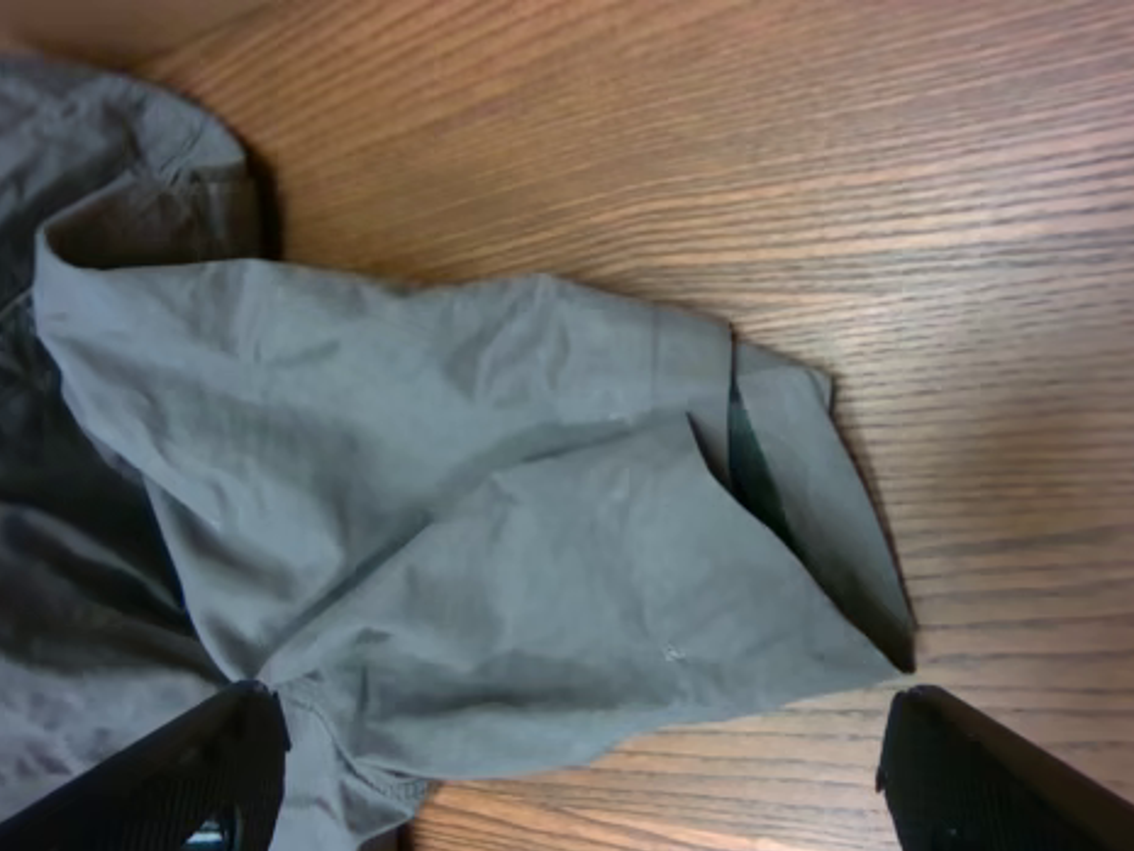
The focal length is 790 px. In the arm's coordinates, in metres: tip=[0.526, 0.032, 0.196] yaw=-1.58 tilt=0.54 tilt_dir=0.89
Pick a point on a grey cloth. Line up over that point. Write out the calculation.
Grey cloth: pixel (474, 508)
Going straight down, the gripper lands at: (828, 484)
Error right in the picture ≈ -0.119 m
Error up in the picture ≈ -0.012 m
Picture right, in the arm's axes = (cos(yaw), sin(yaw)) = (cos(-1.58), sin(-1.58)) = (-0.009, -1.000)
Picture up, in the arm's axes = (-sin(yaw), cos(yaw)) = (1.000, -0.009)
Move = error right × picture right + error up × picture up = -0.119 × (-0.009, -1.000) + (-0.012) × (1.000, -0.009) = (-0.011, 0.119) m
New position = tip + move = (0.526, 0.032) + (-0.011, 0.119) = (0.515, 0.151) m
Distance to move = √((-0.011)² + 0.119²) = 0.120 m
Lined up already (within 0.02 m)? 0.120 ≥ 0.02, so no
